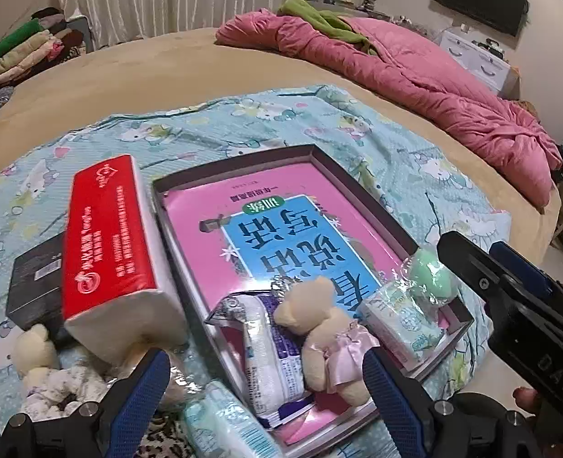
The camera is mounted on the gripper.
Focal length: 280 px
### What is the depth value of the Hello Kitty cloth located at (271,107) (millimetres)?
Somewhere near 523 millimetres.

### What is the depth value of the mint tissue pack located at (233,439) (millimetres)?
Somewhere near 127 millimetres.

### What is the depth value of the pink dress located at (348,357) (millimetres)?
Somewhere near 172 millimetres.

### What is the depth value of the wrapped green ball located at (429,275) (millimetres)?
Somewhere near 228 millimetres.

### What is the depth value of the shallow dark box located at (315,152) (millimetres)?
Somewhere near 379 millimetres.

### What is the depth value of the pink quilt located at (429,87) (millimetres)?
Somewhere near 600 millimetres.

